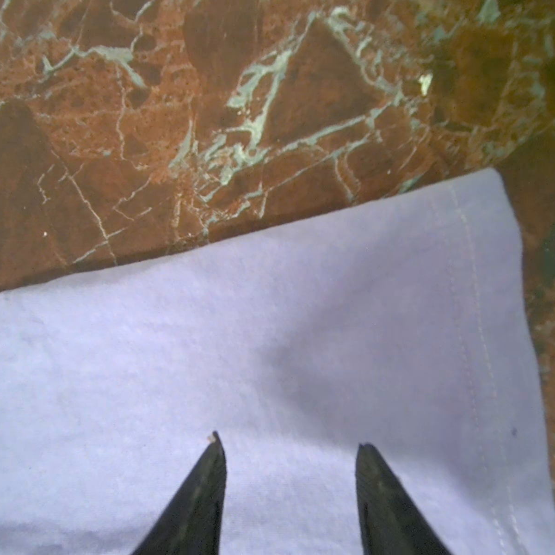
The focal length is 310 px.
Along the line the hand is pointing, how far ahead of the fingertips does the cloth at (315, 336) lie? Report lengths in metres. 0.033
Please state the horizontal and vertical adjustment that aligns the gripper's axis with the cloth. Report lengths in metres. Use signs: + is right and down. 0.012, -0.018
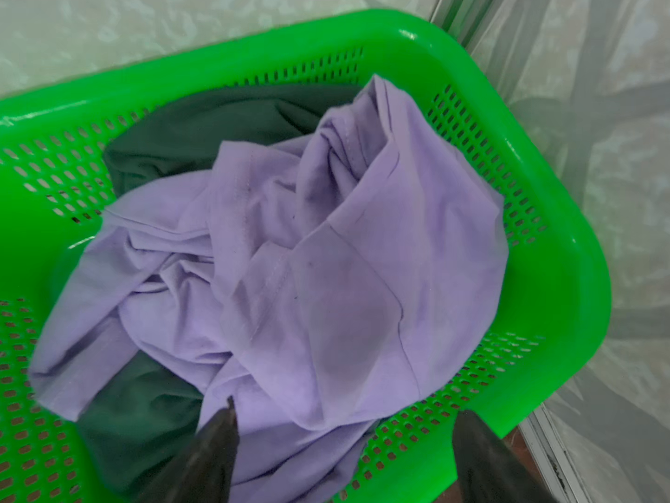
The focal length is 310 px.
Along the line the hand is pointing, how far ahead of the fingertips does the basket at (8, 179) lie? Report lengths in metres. 0.117
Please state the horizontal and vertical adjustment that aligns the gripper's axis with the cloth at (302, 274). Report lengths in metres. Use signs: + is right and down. -0.016, -0.011
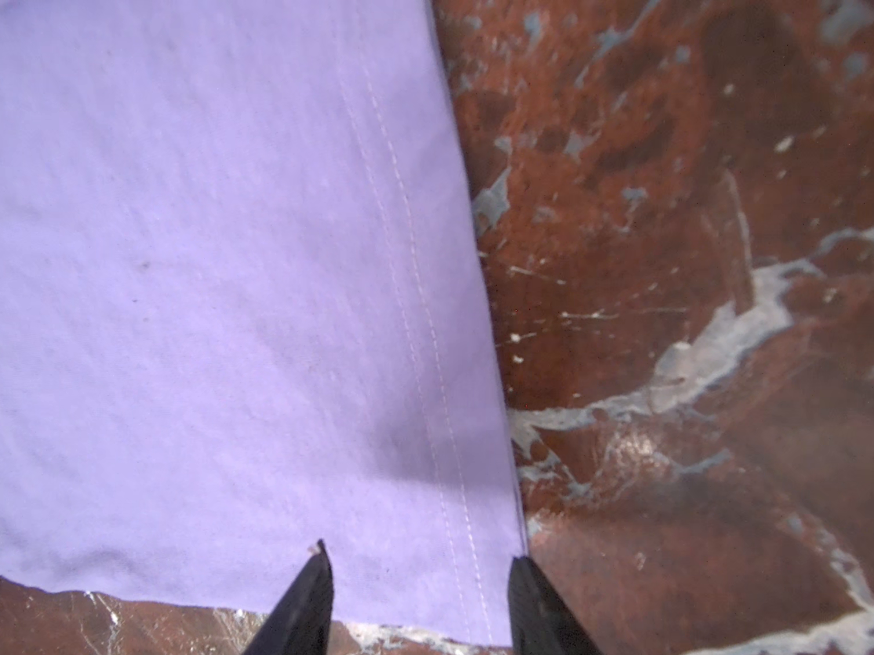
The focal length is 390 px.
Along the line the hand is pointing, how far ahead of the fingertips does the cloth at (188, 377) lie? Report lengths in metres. 0.046
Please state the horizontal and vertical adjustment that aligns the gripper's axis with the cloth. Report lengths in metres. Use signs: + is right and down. -0.070, -0.025
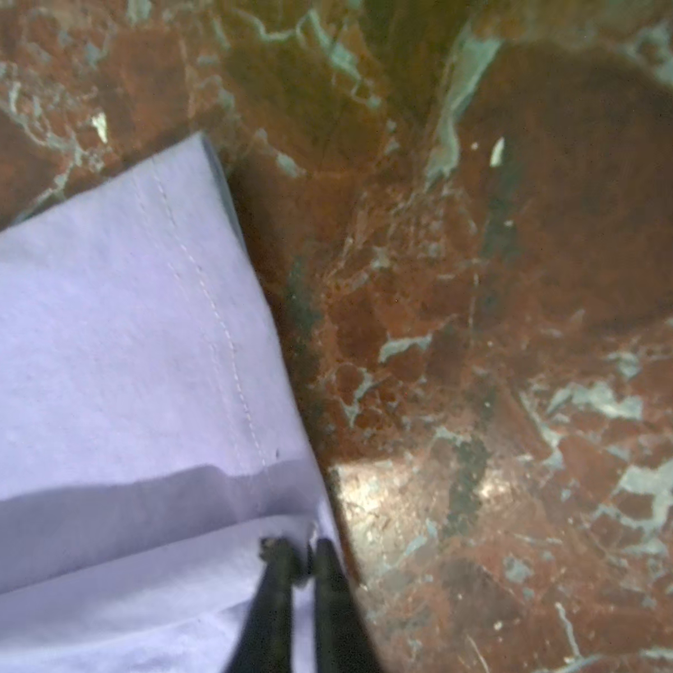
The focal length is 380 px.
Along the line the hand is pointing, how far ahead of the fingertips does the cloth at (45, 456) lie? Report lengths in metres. 0.030
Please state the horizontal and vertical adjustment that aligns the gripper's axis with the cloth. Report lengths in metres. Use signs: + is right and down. -0.077, -0.004
